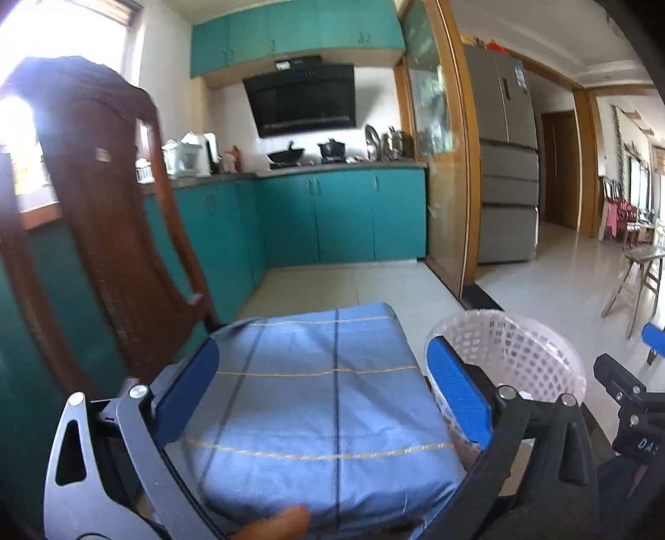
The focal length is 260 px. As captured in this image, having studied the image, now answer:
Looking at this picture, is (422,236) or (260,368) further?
(422,236)

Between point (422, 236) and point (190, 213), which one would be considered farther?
point (422, 236)

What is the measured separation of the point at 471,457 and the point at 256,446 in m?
0.30

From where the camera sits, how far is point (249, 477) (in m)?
0.22

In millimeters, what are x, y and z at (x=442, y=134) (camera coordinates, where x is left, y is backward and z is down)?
(-773, -1348, -855)

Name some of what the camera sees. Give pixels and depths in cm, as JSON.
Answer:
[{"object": "blue cloth", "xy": [315, 398], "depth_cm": 34.1}]

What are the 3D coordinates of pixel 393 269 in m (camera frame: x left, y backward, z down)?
(-0.540, -1.884, 0.013)

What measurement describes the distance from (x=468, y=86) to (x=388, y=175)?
89.3 centimetres

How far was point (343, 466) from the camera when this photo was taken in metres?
0.23

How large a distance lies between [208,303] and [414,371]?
0.44 m

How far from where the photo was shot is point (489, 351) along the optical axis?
15.76 inches

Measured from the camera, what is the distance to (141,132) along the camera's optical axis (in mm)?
389

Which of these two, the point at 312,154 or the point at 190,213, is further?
the point at 312,154

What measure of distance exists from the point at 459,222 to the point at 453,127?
564mm

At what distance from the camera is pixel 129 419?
0.05 meters

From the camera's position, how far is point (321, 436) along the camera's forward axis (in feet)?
0.91

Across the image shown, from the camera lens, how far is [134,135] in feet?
1.09

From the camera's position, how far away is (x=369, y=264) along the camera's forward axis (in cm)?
198.9
